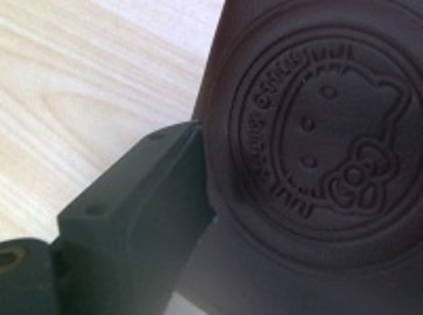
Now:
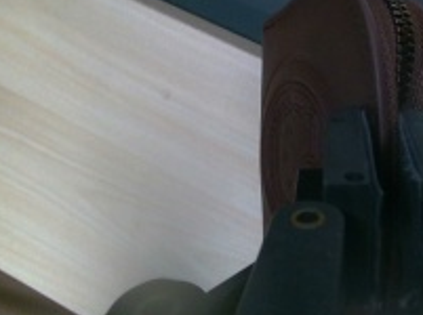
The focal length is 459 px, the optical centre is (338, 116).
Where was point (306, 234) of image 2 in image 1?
on the gripper
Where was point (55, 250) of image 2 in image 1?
out of view
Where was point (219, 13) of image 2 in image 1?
out of view
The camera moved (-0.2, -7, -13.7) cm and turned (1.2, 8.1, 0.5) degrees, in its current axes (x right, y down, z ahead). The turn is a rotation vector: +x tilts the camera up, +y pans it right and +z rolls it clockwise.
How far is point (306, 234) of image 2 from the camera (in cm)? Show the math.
In image 1: it moves with the camera, so can't triangulate
Depth ~ 6.7 cm
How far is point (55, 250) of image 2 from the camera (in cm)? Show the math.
In image 1: out of view, so can't triangulate
Depth ~ 28.9 cm
